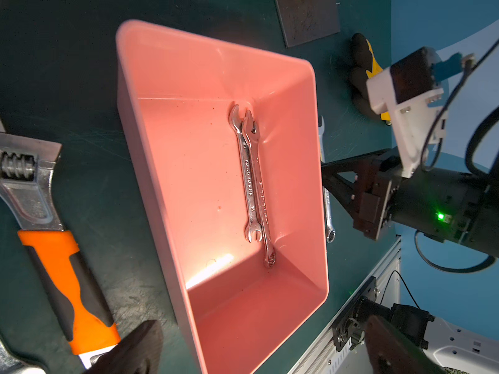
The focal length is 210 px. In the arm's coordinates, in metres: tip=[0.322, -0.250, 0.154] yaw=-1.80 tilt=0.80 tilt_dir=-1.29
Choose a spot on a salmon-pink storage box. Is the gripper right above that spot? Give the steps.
Salmon-pink storage box: pixel (196, 162)
Going straight down, the gripper lands at: (167, 239)
Offset right in the picture ≈ 0.030 m
Offset up in the picture ≈ 0.069 m
Picture right, in the arm's axes = (cos(yaw), sin(yaw)) = (cos(-1.80), sin(-1.80)) = (-0.227, -0.974)
Picture up, in the arm's axes = (-sin(yaw), cos(yaw)) = (0.974, -0.227)
Move = offset right * picture right + offset up * picture up = 0.030 * (-0.227, -0.974) + 0.069 * (0.974, -0.227) = (0.060, -0.045) m
Goal = tip + move = (0.322, -0.250) + (0.060, -0.045) = (0.382, -0.295) m
Length of the move = sqrt(0.060^2 + (-0.045)^2) = 0.075 m
Lined up (within 0.02 m)? 0.075 >= 0.02, so no
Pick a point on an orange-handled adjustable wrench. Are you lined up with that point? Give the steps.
Orange-handled adjustable wrench: pixel (66, 284)
Going straight down, the gripper lands at: (167, 239)
Offset right in the picture ≈ -0.071 m
Offset up in the picture ≈ -0.012 m
Picture right, in the arm's axes = (cos(yaw), sin(yaw)) = (cos(-1.80), sin(-1.80)) = (-0.227, -0.974)
Picture up, in the arm's axes = (-sin(yaw), cos(yaw)) = (0.974, -0.227)
Move = offset right * picture right + offset up * picture up = -0.071 * (-0.227, -0.974) + (-0.012) * (0.974, -0.227) = (0.004, 0.072) m
Goal = tip + move = (0.322, -0.250) + (0.004, 0.072) = (0.326, -0.178) m
Length of the move = sqrt(0.004^2 + 0.072^2) = 0.072 m
Lined up (within 0.02 m)? 0.072 >= 0.02, so no
